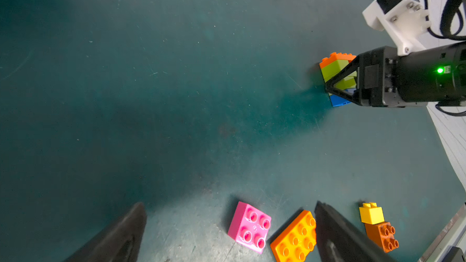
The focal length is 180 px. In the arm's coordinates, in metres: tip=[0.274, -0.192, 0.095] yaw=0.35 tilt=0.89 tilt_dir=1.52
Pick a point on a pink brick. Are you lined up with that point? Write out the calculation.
Pink brick: pixel (251, 222)
Where the gripper would land if lowered vertically: (194, 199)
Error right in the image ≈ 0.052 m
Error up in the image ≈ -0.020 m
Image right, in the arm's axes = (cos(yaw), sin(yaw)) = (cos(0.35), sin(0.35)) = (0.939, 0.343)
Image up, in the arm's axes = (-sin(yaw), cos(yaw)) = (-0.343, 0.939)
Move = error right · image right + error up · image up = 0.052 · (0.939, 0.343) + (-0.020) · (-0.343, 0.939) = (0.056, -0.001) m
Goal = tip + move = (0.274, -0.192) + (0.056, -0.001) = (0.330, -0.193) m
Length of the move = √(0.056² + (-0.001)²) = 0.056 m
Lined up (within 0.02 m)? 0.056 ≥ 0.02, so no
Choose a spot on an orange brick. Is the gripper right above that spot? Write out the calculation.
Orange brick: pixel (294, 243)
Where the gripper would land if lowered vertically: (194, 199)
Error right in the image ≈ 0.111 m
Error up in the image ≈ -0.045 m
Image right, in the arm's axes = (cos(yaw), sin(yaw)) = (cos(0.35), sin(0.35)) = (0.939, 0.343)
Image up, in the arm's axes = (-sin(yaw), cos(yaw)) = (-0.343, 0.939)
Move = error right · image right + error up · image up = 0.111 · (0.939, 0.343) + (-0.045) · (-0.343, 0.939) = (0.120, -0.004) m
Goal = tip + move = (0.274, -0.192) + (0.120, -0.004) = (0.394, -0.196) m
Length of the move = √(0.120² + (-0.004)²) = 0.120 m
Lined up (within 0.02 m)? 0.120 ≥ 0.02, so no
